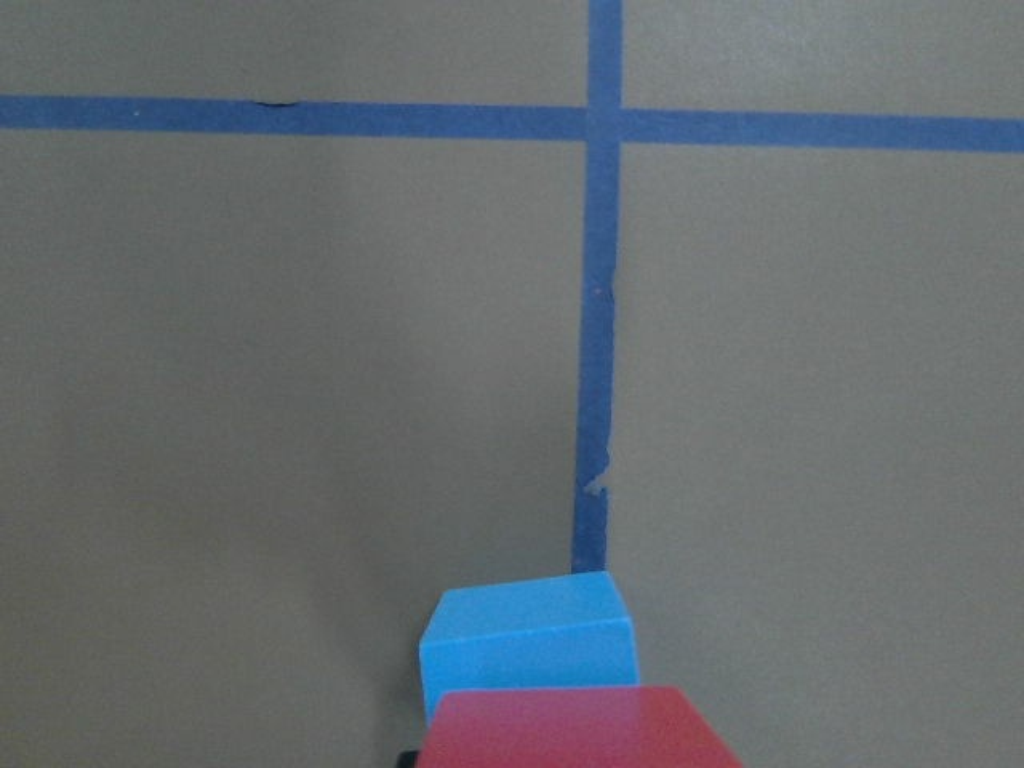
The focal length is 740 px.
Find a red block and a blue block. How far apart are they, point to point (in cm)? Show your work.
Red block: pixel (578, 728), depth: about 13.6 cm
Blue block: pixel (528, 645), depth: about 16.5 cm
Difference in the image plane: about 1.0 cm
Depth difference = 16.5 - 13.6 = 2.9 cm
Distance = sqrt(difference in the image plane^2 + depth difference^2) = sqrt(1.0^2 + 2.9^2) = 3.1 cm
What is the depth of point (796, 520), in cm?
21.6
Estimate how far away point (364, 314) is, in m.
0.218
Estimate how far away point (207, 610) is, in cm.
21.7
